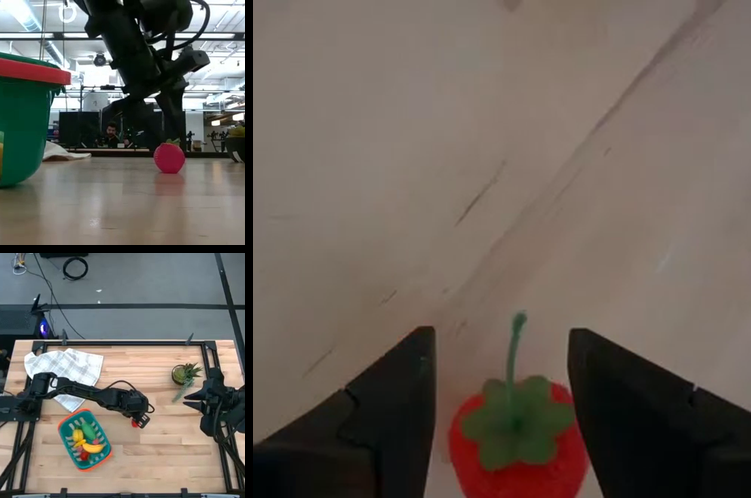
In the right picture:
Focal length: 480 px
**What depth does the camera see the small red toy strawberry seen at x=519, y=450 at? Reply in plain English.**
11.8 centimetres, roughly.

**which direction should the robot hand go, and how much, to face the small red toy strawberry seen at x=519, y=450 straight on
Reply in plain English.**
0.5 centimetres right and 2.6 centimetres down in the gripper's own frame.

